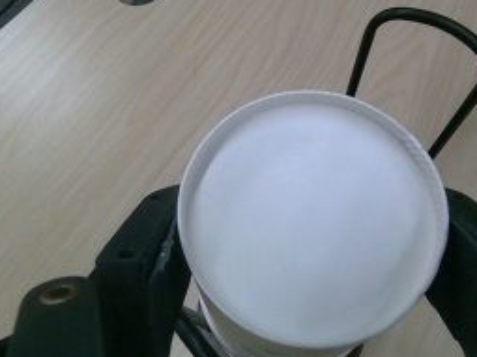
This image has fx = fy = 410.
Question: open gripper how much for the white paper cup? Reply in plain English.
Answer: For the white paper cup, the width is 5.4 centimetres.

